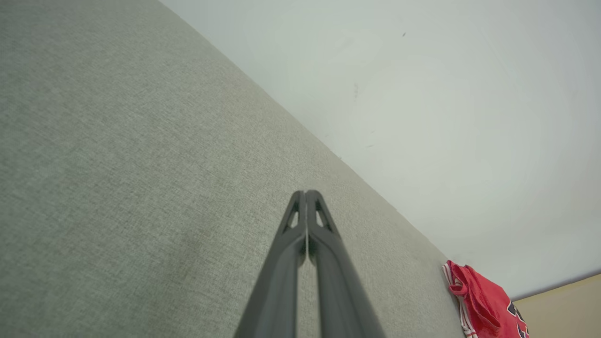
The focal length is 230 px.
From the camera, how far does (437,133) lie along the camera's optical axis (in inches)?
26.68

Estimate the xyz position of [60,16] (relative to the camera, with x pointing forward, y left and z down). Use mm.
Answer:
(182, 209, -143)

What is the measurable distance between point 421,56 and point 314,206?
2.128 feet

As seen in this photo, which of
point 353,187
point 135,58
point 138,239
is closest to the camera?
point 138,239

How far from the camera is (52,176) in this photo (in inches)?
4.77

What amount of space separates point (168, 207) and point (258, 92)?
257 mm

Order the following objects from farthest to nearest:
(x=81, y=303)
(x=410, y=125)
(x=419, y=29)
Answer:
(x=410, y=125), (x=419, y=29), (x=81, y=303)

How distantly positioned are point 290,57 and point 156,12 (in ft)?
1.15

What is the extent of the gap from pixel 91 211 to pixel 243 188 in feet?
0.35

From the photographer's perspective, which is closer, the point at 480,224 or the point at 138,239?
the point at 138,239

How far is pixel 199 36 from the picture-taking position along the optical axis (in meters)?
0.34

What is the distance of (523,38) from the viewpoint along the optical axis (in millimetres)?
526

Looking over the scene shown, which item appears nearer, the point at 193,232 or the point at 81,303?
the point at 81,303

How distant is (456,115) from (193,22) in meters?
0.75

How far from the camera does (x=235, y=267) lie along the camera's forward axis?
16.3 centimetres

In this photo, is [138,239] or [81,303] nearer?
[81,303]

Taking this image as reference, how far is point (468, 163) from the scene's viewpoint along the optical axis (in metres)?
0.73

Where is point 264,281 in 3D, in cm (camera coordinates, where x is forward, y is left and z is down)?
(6.1, 1.0, 2.7)

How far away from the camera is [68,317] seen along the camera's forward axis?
101 mm

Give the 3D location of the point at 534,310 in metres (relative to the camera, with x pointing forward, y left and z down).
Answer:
(1.007, -1.096, 0.615)

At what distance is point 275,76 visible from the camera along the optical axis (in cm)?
62.0

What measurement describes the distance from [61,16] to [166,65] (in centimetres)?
8.9

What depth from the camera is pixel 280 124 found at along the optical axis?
13.34 inches
